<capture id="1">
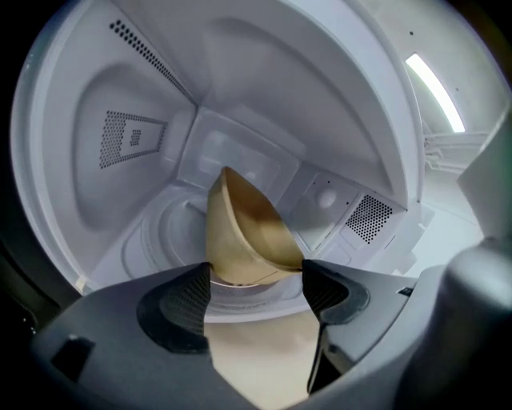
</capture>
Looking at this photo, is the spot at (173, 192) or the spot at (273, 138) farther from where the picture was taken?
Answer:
spot at (273, 138)
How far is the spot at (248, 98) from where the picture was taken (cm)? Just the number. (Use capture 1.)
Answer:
13.8
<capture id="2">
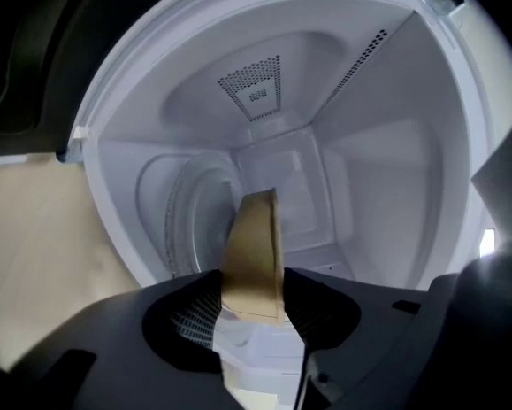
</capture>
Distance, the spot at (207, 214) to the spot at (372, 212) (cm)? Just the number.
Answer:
21.5
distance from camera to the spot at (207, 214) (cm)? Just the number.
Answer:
13.6
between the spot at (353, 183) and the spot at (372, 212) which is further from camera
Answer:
spot at (353, 183)
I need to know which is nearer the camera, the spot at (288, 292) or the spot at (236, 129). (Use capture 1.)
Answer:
spot at (288, 292)
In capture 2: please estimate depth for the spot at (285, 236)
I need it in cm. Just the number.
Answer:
33.8
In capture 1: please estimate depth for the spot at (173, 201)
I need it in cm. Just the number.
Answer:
18.5
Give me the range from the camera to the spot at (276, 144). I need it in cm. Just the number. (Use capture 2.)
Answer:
26.6
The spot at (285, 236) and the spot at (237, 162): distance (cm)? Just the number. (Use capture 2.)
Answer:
21.6
